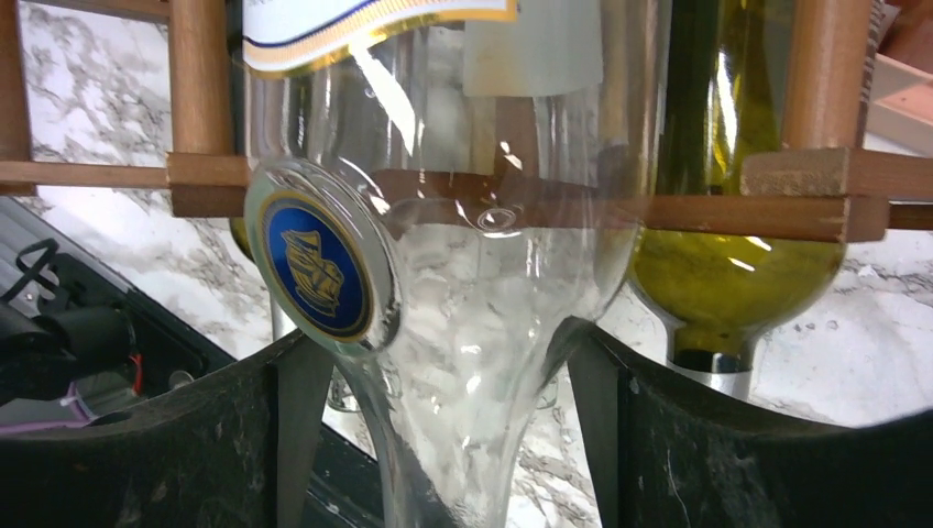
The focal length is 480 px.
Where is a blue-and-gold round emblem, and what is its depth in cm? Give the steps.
Location: (319, 270)
Endpoints: (270, 197), (364, 332)
Apparent span = sqrt((364 - 270)**2 + (332 - 197)**2) = 165 px
Physical span ~ 2.8 cm
Depth = focal length * physical span / apparent span = 480 * 2.8 / 165 = 8.1 cm
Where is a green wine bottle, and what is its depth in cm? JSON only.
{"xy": [724, 285], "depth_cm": 15.9}
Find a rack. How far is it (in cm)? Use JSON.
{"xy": [831, 191], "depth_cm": 8.8}
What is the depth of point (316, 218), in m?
0.08
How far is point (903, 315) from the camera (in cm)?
28.4
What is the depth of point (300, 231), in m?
0.08
